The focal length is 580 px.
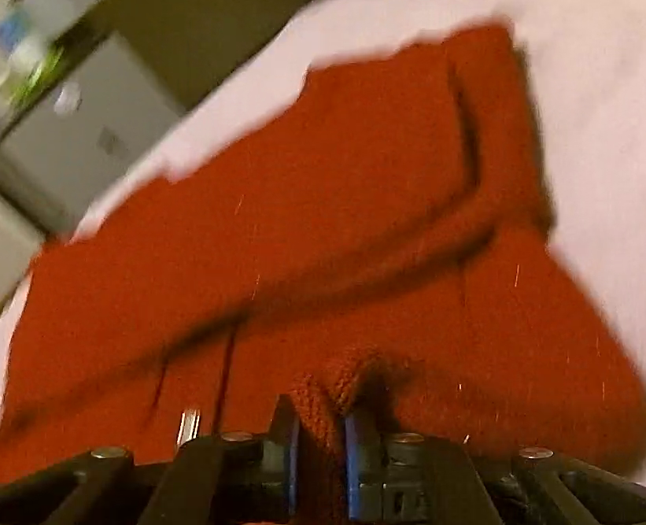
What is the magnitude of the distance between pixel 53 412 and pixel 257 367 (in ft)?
0.599

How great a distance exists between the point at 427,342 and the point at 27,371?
1.092ft

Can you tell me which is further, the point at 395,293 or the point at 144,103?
the point at 144,103

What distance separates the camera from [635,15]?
385 millimetres

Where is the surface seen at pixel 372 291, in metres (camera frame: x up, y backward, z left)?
(-0.016, -0.326, -0.027)

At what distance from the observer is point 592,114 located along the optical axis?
0.340 m

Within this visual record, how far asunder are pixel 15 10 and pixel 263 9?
87.9 cm

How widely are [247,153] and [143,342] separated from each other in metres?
0.195

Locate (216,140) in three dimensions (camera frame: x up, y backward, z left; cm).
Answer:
(12.4, -58.6, 10.8)

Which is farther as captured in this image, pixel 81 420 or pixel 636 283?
pixel 81 420

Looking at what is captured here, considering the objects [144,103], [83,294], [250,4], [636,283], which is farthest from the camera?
[250,4]

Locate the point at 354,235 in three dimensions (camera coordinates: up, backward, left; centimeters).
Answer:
(1.6, -34.4, -1.8)

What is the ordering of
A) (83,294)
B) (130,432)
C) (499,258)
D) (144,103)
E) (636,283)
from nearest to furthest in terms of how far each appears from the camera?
(636,283)
(499,258)
(130,432)
(83,294)
(144,103)

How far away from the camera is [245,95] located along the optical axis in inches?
24.69

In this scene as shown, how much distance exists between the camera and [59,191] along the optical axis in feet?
4.648

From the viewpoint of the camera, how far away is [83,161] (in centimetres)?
142.4

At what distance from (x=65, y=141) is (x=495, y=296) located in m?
1.359

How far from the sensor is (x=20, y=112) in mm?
1320

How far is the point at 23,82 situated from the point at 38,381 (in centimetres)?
136.2

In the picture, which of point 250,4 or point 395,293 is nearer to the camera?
point 395,293

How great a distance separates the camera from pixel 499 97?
0.366 m

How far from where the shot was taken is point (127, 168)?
4.895 feet

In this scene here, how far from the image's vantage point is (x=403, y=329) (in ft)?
0.992
